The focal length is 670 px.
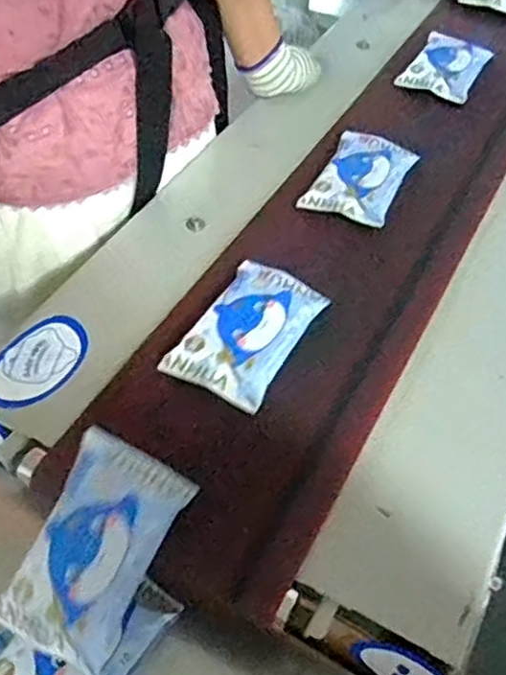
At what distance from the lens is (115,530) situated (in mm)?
435

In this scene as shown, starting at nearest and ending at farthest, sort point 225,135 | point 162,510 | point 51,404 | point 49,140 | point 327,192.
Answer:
point 162,510
point 51,404
point 49,140
point 327,192
point 225,135

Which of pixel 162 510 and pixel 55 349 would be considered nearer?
pixel 162 510

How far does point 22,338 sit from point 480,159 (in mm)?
548

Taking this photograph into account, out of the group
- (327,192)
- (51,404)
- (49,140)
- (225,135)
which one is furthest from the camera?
(225,135)

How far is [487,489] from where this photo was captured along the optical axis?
0.491 metres

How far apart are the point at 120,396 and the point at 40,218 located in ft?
0.676

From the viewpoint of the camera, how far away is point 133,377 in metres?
0.533

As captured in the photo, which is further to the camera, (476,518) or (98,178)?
(98,178)

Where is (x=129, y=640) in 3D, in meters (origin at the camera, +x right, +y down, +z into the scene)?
(-0.089, 0.218, 0.469)

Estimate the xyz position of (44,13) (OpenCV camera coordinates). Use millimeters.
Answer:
(-157, -242, 516)

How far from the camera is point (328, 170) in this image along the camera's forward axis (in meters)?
0.707

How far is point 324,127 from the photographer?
783 mm

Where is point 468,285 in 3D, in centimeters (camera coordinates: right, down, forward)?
(19.8, -4.7, 62.1)

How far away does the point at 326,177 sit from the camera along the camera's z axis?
698mm

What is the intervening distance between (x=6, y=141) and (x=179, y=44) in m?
0.186

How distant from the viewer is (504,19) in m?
0.984

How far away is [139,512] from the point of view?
0.439 meters

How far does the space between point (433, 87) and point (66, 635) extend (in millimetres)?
723

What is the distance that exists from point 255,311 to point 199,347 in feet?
0.195

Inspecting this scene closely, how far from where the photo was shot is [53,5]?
515mm

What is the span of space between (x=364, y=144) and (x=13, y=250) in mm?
386

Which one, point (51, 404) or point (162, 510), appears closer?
point (162, 510)
